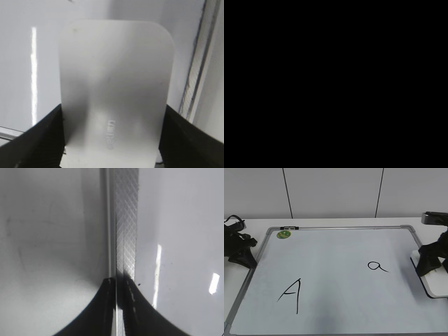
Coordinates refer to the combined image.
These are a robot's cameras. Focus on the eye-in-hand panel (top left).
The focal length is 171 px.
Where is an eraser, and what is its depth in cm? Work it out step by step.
Location: (115, 87)
Opposite edges: (61, 93), (167, 93)
Size in pixels = 167 - 61 = 106 px
Real size ≈ 6.0 cm
Distance from the camera = focal length * real size / size in pixels = 171 * 6.0 / 106 = 9.7 cm
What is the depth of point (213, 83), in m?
0.20
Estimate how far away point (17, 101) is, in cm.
24.6
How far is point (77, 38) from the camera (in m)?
0.09
